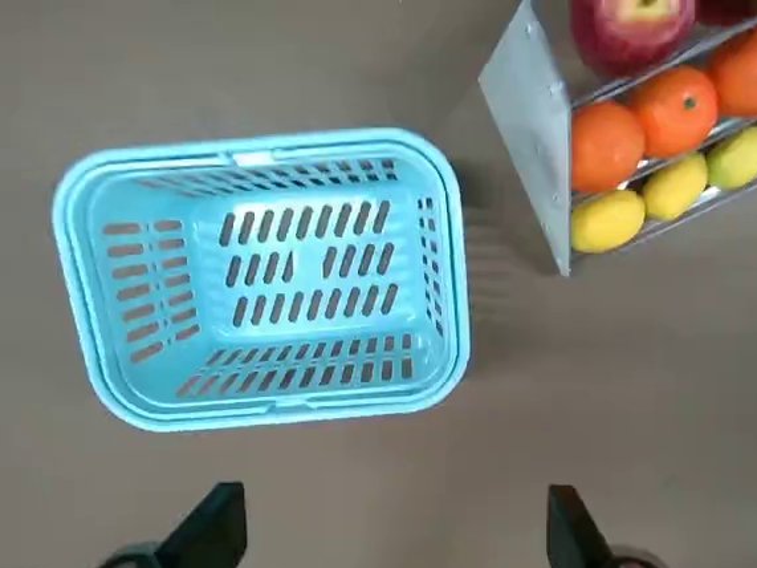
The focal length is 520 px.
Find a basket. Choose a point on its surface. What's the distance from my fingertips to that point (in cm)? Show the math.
Where the fingertips would meet: pixel (399, 493), depth ≈ 15.6 cm
Basket: pixel (451, 266), depth ≈ 42.2 cm
Forward = object depth − fingertip depth = 42.2 − 15.6 = 26.6 cm
Right of the fingertips ≈ 2.9 cm
Down from the fingertips ≈ -10.0 cm
Straight-line distance = √(forward² + right² + down²) = √(26.6² + 2.9² + (-10.0)²) = 28.6 cm
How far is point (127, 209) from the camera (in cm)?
45.6
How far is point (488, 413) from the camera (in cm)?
64.0
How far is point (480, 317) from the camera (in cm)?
61.4
